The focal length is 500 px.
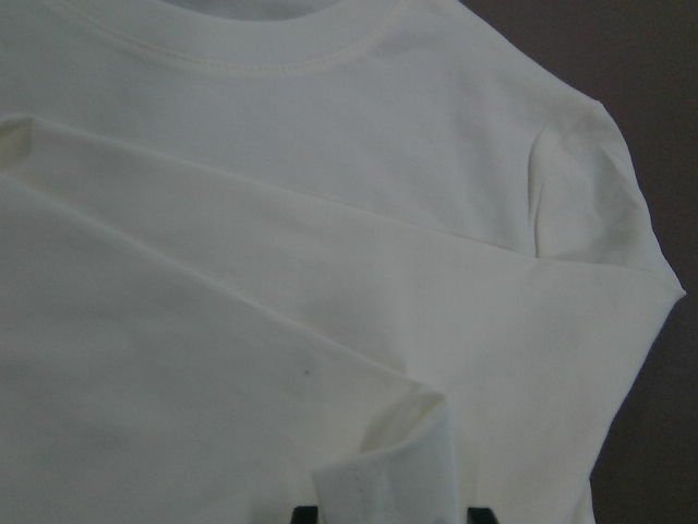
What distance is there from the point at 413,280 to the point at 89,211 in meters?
0.12

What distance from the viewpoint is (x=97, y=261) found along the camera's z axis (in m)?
0.17

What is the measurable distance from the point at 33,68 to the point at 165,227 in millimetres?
74

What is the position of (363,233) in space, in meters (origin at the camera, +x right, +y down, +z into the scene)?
(0.005, -0.011, 0.207)

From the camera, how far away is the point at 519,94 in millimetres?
255

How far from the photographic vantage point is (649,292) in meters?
0.23

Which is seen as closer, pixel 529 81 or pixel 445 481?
pixel 445 481

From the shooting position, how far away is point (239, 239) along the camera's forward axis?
0.619 ft

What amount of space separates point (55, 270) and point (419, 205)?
0.14 m

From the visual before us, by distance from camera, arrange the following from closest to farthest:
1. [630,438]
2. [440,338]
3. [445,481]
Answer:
[445,481]
[440,338]
[630,438]

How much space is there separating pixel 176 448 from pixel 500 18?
255 mm

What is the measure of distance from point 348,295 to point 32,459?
0.378ft

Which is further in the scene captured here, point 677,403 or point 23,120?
point 677,403

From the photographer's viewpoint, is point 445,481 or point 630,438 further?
point 630,438

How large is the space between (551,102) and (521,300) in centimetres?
10.9

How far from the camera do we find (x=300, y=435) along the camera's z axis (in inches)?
7.01

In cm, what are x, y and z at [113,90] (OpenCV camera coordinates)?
(-8.8, -6.3, 18.7)

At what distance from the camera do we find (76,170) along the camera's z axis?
0.17 metres

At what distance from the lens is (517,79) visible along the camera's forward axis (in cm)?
25.8

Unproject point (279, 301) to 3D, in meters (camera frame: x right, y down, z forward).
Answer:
(-0.026, 0.015, 0.188)

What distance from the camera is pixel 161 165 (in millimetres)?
186

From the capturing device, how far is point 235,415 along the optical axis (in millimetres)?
172

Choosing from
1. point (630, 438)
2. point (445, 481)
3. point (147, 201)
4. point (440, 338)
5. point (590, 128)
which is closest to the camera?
point (445, 481)
